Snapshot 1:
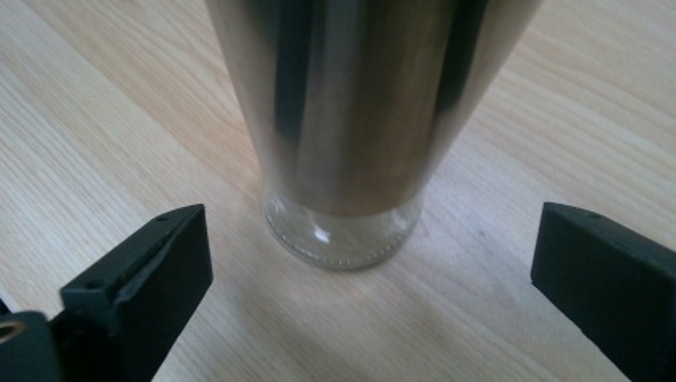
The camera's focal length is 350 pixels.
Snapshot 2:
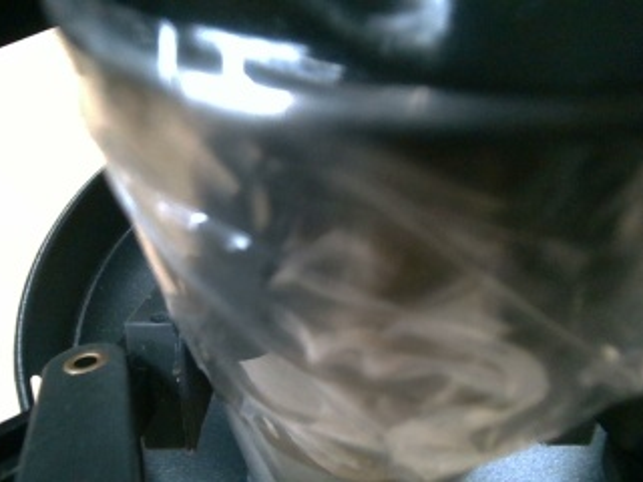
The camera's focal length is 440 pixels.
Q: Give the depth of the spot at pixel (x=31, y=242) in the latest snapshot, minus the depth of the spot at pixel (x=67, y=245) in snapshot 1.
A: 10.2 cm.
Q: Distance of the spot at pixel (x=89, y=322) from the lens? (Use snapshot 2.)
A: 19.9 cm.
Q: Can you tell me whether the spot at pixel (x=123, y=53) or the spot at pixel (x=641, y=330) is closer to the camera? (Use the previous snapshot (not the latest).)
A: The spot at pixel (x=641, y=330).
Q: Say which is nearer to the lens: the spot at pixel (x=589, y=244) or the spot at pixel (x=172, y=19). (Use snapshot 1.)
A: The spot at pixel (x=589, y=244).
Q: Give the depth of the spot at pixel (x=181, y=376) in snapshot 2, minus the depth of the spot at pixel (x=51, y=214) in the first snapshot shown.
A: -6.3 cm.
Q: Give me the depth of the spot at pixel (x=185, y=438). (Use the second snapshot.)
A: 7.2 cm.
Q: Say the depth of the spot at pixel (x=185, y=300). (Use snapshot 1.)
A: 7.4 cm.
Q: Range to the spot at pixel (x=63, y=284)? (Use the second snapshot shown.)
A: 19.8 cm.
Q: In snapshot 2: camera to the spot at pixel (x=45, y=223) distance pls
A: 24.1 cm.
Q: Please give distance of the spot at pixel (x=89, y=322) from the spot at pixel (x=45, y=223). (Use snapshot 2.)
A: 7.9 cm.
